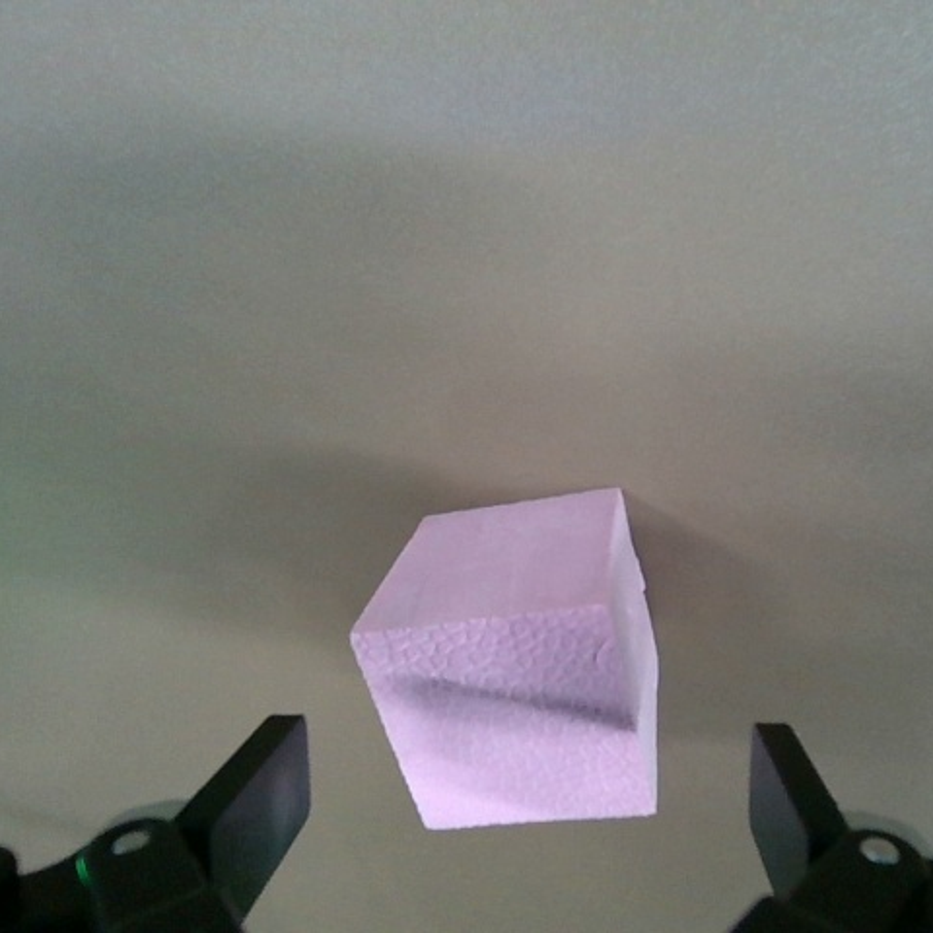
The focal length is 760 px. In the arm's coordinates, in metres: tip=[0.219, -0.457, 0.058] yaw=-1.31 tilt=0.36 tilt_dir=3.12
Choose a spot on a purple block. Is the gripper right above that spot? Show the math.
Purple block: at (504, 636)
Going straight down, the gripper lands at: (534, 742)
Gap right in the picture ~ -0.005 m
Gap up in the picture ~ 0.028 m
Picture right, in the arm's axes = (cos(yaw), sin(yaw)) = (cos(-1.31), sin(-1.31)) = (0.258, -0.966)
Picture up, in the arm's axes = (-sin(yaw), cos(yaw)) = (0.966, 0.258)
Move = gap right * picture right + gap up * picture up = -0.005 * (0.258, -0.966) + 0.028 * (0.966, 0.258) = (0.026, 0.012) m
Goal = tip + move = (0.219, -0.457) + (0.026, 0.012) = (0.245, -0.445) m
Length of the move = sqrt(0.026**2 + 0.012**2) = 0.029 m
Lined up (within 0.02 m)? 0.029 >= 0.02, so no
